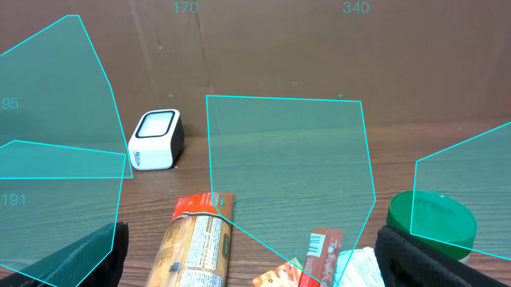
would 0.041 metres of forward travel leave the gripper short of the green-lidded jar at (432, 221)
Yes.

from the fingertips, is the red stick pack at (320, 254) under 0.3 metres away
Yes.

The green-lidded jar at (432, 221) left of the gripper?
No.

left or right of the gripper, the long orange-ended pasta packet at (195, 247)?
left

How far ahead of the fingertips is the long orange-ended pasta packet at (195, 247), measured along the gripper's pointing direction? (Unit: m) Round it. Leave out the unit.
0.14

